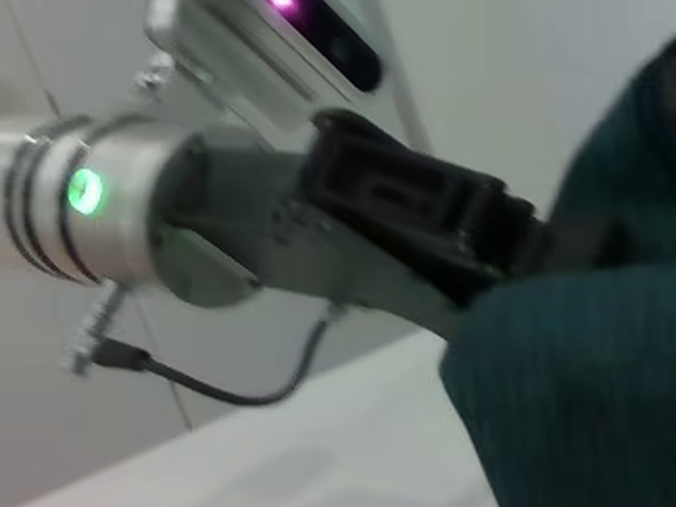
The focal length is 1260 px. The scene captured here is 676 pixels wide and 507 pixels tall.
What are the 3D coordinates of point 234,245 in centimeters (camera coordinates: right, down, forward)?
(-3.2, -0.3, 39.3)

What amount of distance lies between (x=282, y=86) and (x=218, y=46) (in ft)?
0.085

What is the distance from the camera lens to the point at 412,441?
59.8 centimetres

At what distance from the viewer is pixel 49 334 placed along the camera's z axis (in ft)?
5.152

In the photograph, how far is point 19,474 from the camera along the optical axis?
1605mm

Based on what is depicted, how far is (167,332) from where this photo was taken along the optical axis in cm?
160.0

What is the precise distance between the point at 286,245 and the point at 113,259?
7.5cm

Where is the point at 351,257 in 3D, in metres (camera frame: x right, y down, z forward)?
(0.004, 0.001, 0.345)

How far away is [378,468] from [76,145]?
0.227m

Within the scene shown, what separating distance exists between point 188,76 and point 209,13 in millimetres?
26

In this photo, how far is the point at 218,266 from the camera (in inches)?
16.19

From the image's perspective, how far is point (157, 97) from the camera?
1.435 feet

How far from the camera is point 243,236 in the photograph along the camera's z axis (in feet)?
1.255

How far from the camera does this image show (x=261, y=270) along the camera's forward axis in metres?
0.392

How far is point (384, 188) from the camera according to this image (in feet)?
1.053

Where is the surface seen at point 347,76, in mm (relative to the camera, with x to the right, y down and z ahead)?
(3, -61, 432)
